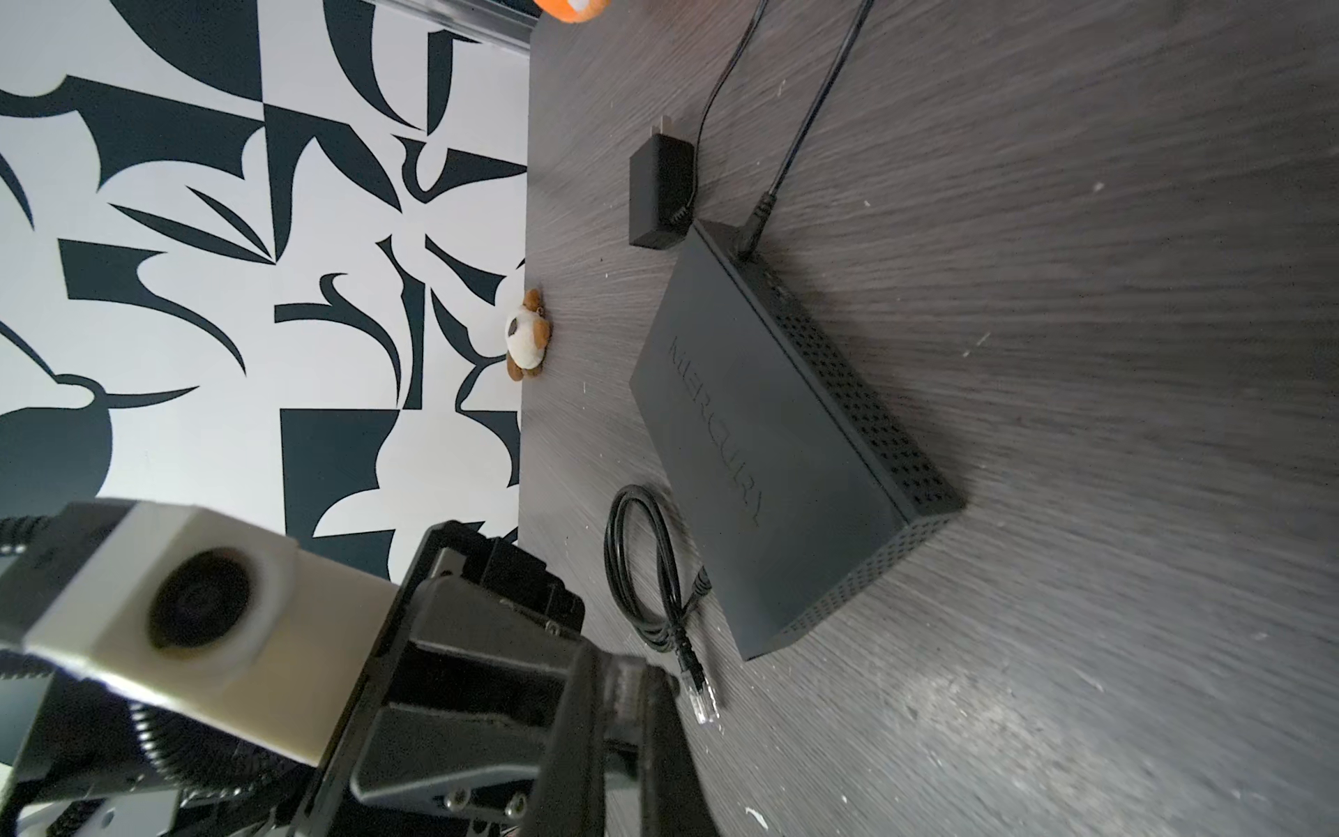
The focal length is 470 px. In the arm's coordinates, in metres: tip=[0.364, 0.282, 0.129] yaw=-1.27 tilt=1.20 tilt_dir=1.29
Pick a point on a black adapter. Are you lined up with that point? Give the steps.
Black adapter: at (662, 161)
Going straight down, the gripper lands at: (968, 611)
Error right in the image ≈ -0.132 m
Error up in the image ≈ 0.198 m
Image right, in the arm's axes = (cos(yaw), sin(yaw)) = (cos(-1.27), sin(-1.27)) = (0.296, -0.955)
Image up, in the arm's axes = (-sin(yaw), cos(yaw)) = (0.955, 0.296)
Move = error right · image right + error up · image up = -0.132 · (0.296, -0.955) + 0.198 · (0.955, 0.296) = (0.150, 0.185) m
Goal = tip + move = (0.364, 0.282) + (0.150, 0.185) = (0.514, 0.467) m
Distance to move = √(0.150² + 0.185²) = 0.238 m
Lined up (within 0.02 m)? 0.238 ≥ 0.02, so no
